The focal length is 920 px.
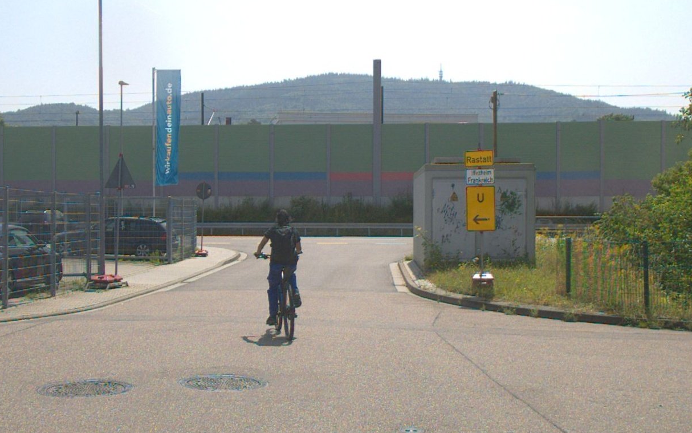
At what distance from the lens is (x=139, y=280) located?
2300 centimetres

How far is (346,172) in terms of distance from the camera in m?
60.9

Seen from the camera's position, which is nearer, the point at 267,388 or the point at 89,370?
the point at 267,388

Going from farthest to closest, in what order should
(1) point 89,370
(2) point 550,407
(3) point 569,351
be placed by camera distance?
(3) point 569,351 → (1) point 89,370 → (2) point 550,407

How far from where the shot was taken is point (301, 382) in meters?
8.60

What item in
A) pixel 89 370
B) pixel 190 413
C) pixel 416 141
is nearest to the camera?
pixel 190 413

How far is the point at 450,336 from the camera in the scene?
12652 mm

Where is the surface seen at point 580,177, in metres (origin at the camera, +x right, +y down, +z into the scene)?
(14.96, -2.39, 60.04)

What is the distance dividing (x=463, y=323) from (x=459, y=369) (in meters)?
4.62

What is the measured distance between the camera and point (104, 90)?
71.4 ft

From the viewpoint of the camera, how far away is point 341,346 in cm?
1115

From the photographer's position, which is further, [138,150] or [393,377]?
[138,150]

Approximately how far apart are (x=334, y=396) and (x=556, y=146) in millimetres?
54095

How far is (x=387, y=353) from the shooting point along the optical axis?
34.9 feet

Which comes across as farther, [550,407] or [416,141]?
[416,141]

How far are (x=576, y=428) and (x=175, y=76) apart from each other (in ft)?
122

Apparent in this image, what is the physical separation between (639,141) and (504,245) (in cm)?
3730

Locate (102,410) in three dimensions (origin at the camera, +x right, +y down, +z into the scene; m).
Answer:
(-1.94, 1.47, 7.22)

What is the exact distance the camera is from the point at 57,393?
783 cm

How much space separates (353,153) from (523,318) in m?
45.9

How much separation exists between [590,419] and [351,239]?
40218 mm

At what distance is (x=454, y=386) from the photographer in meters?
8.71

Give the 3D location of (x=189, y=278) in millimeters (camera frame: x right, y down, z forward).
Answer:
(-4301, 1622, 25084)
